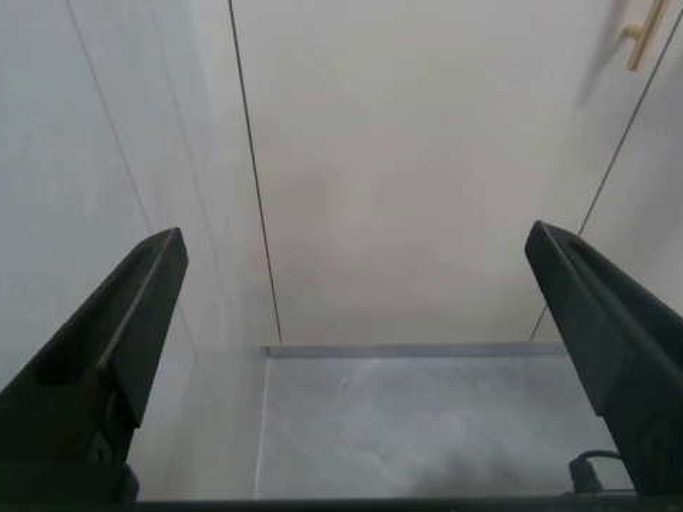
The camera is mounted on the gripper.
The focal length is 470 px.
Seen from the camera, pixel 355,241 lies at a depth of 57.3 centimetres.
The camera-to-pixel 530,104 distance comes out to 45.5 centimetres.
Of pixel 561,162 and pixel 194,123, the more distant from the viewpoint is pixel 561,162.
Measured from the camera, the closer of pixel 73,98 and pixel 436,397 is pixel 73,98.
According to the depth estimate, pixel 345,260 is 59.7 centimetres from the camera.
